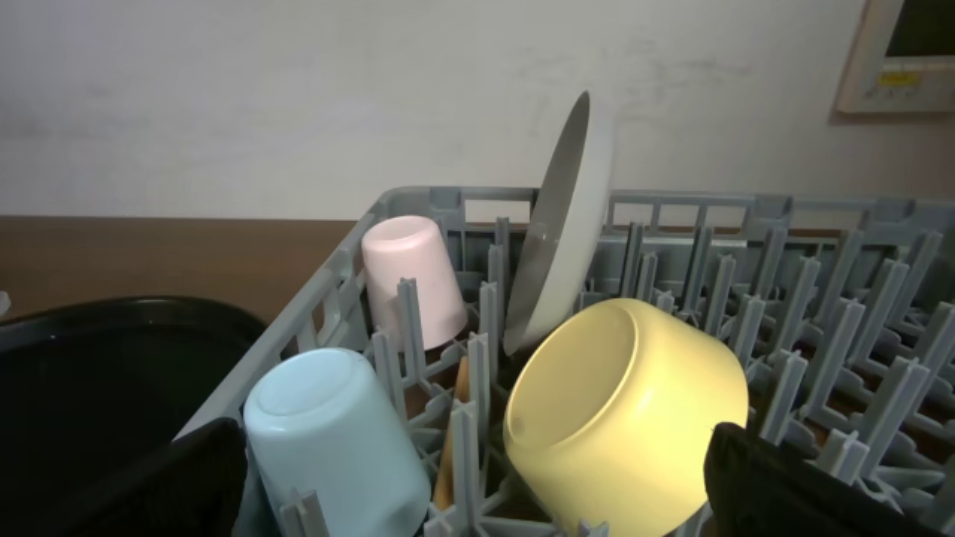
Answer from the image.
**In this wrist-cam shot, is the yellow bowl near (x=627, y=410) right of the fingers? True or false?**
True.

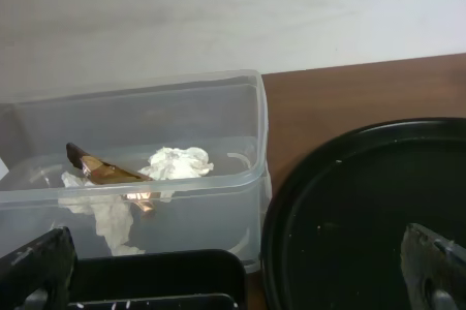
**In this wrist-cam shot, is the tissue right of the fingers? True or false?**
False.

